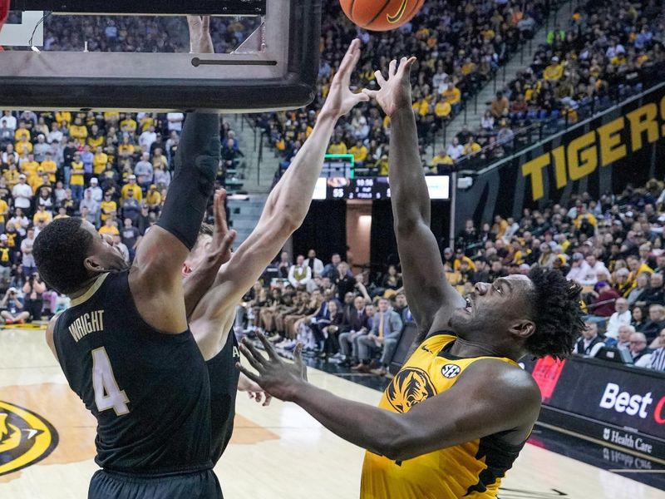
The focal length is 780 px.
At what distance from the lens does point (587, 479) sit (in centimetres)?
638

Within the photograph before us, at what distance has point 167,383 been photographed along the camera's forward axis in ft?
8.04

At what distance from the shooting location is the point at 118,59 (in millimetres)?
2289

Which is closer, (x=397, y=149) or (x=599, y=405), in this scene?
(x=397, y=149)

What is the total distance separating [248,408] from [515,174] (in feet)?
35.3

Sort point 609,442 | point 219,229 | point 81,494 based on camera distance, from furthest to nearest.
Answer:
1. point 609,442
2. point 81,494
3. point 219,229

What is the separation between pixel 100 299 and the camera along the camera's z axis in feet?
8.00

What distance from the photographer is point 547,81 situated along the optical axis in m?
18.9

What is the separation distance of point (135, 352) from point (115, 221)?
14.3 m

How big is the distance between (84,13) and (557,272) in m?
1.75

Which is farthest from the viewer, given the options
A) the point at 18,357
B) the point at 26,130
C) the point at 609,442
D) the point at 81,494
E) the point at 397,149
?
the point at 26,130

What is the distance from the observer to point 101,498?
2.55m

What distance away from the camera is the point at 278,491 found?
5898 mm

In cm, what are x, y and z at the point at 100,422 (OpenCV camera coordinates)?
(-77, 58, 261)

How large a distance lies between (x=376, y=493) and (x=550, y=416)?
5.93m

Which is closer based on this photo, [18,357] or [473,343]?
[473,343]

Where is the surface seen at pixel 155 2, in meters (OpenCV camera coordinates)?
(-0.54, -0.76, 2.40)

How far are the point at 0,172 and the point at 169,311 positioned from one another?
16199mm

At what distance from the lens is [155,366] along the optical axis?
2428 mm

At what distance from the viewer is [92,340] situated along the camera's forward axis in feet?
8.08

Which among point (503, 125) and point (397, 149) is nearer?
point (397, 149)

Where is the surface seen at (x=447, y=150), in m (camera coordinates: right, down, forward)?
(2.84, -2.43, 19.25)

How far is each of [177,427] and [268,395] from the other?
0.38 m
